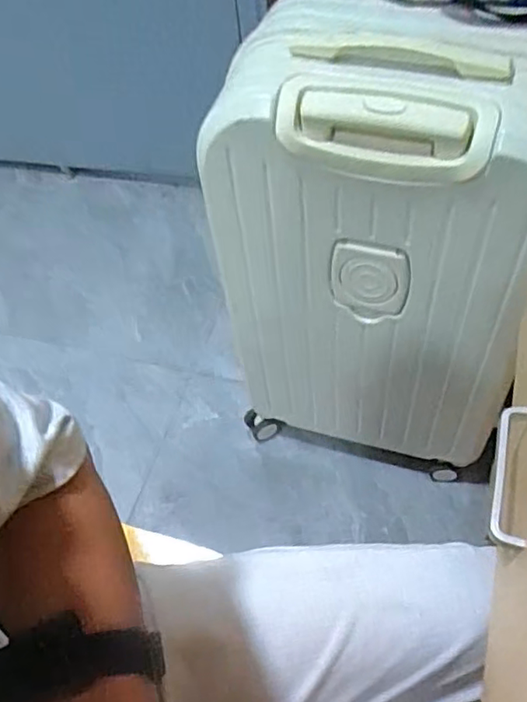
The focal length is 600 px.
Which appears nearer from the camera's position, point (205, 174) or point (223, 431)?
point (205, 174)

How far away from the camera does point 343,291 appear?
2.571ft

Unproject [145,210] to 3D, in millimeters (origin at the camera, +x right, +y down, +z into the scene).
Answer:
(-290, -338, 1613)

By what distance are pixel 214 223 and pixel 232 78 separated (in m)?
0.168

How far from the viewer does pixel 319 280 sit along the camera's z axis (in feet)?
2.621

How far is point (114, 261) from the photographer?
1477 millimetres

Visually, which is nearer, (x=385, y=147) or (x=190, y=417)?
(x=385, y=147)

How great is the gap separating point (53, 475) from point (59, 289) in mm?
1283

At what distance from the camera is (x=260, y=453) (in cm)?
113.3

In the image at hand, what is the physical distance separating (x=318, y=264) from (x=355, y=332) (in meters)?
0.119

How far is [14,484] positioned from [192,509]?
870mm

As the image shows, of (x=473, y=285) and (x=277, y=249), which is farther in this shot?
(x=277, y=249)

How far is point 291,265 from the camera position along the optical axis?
822mm

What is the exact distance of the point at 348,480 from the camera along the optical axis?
42.78 inches

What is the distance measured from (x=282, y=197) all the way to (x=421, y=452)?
49.3 cm

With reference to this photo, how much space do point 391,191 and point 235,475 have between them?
2.112ft

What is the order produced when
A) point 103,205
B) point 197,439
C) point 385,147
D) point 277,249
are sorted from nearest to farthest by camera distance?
1. point 385,147
2. point 277,249
3. point 197,439
4. point 103,205

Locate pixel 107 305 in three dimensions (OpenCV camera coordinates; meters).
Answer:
(-0.345, -0.092, 1.407)

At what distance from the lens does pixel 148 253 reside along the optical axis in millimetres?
1477

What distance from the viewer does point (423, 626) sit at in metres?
0.435

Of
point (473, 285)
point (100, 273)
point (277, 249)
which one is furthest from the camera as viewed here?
point (100, 273)

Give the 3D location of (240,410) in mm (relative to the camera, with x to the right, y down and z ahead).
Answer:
(-43, 120, 1161)

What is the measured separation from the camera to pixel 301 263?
0.803 m
